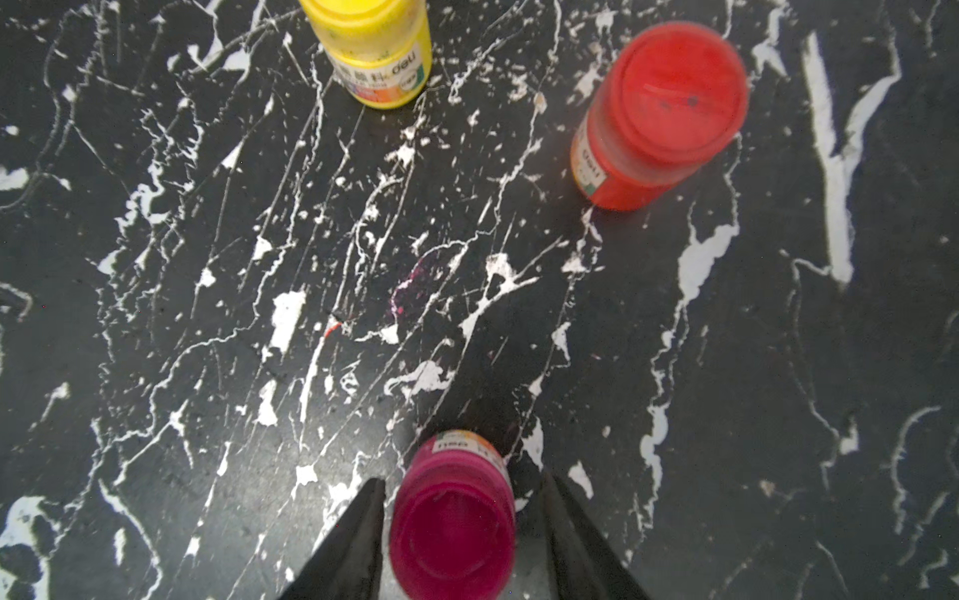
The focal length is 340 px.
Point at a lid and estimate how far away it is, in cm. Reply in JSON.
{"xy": [677, 92], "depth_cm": 8.1}
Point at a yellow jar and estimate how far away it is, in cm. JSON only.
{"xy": [374, 34], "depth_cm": 8.8}
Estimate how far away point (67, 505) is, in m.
0.11
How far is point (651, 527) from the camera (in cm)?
10.9
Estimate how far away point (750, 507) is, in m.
0.11
